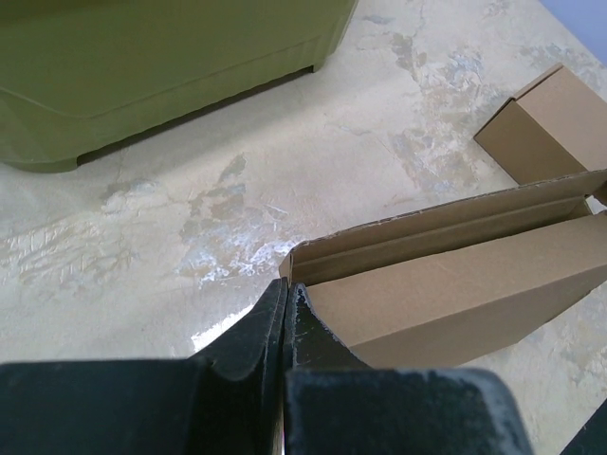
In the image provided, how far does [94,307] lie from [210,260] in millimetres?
83

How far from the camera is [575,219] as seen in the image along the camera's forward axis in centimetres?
20.1

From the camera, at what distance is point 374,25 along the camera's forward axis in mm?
435

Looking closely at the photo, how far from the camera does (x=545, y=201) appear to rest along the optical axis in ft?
0.65

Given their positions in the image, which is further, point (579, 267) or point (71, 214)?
point (71, 214)

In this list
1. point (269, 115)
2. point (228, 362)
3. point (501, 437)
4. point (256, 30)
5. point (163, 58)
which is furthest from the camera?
point (269, 115)

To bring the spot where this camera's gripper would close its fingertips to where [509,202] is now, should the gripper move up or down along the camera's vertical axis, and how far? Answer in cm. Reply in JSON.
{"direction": "up", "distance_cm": 3.9}

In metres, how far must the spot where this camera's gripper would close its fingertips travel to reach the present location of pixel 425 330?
0.06

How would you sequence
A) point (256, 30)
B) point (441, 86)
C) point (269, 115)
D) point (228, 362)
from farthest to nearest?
point (441, 86) → point (269, 115) → point (256, 30) → point (228, 362)

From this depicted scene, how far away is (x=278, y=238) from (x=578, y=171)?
0.909ft

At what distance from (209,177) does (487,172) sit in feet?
0.91

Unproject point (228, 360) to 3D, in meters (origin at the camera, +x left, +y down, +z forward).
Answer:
(0.017, 0.026, 0.075)

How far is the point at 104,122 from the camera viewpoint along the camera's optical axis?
0.825ft

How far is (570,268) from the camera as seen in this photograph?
183 mm

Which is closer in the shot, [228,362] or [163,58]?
[228,362]

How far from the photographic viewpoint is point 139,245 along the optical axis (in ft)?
0.90

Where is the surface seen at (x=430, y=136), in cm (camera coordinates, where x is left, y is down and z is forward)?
(-12.5, -9.8, 38.2)

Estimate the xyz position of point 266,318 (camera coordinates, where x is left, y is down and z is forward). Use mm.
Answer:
(12, 24, 103)

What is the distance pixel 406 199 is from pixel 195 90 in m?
0.20

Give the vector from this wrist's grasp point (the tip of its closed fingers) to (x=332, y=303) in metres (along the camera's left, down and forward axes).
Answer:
(-0.018, 0.006, 0.005)

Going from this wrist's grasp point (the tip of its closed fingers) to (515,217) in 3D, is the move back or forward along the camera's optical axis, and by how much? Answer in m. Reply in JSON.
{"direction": "forward", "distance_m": 0.051}

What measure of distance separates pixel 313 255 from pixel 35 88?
0.584 feet

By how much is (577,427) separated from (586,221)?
19.6 cm

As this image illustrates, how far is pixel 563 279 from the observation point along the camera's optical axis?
0.18 metres

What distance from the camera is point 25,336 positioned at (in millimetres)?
235

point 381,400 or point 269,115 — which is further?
point 269,115

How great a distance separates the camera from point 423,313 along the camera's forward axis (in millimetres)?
157
